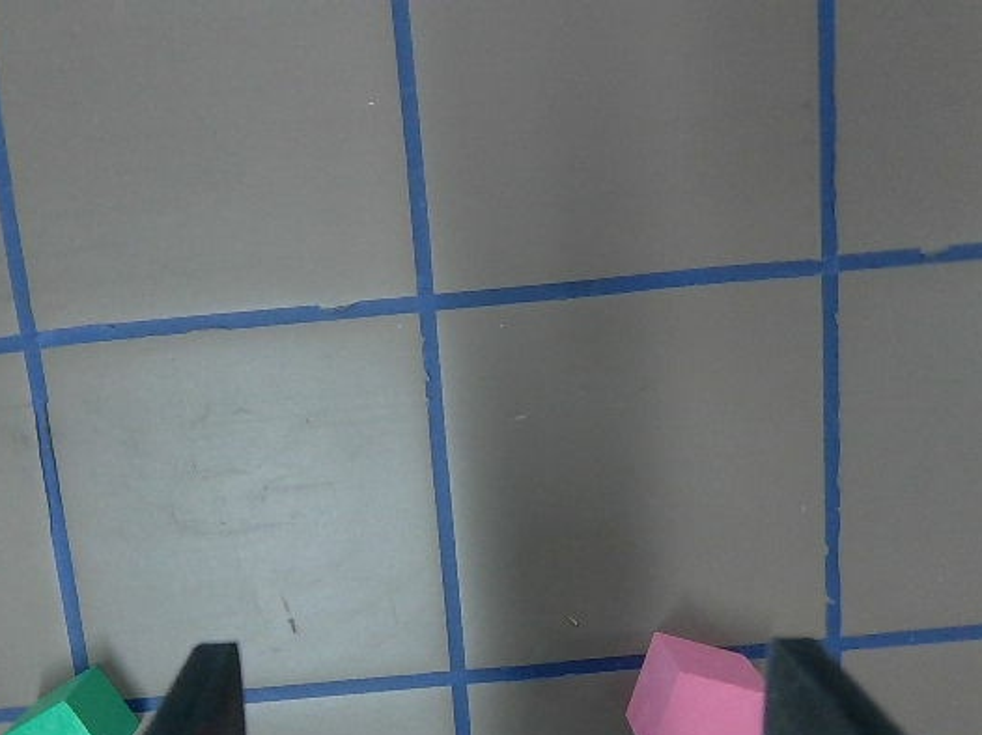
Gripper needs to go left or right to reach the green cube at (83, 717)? Left.
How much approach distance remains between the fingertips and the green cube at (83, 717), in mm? 318 millimeters.
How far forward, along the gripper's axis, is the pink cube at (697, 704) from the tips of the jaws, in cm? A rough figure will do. 31 centimeters.
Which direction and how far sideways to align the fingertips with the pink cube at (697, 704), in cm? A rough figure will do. Right: 13 centimeters.
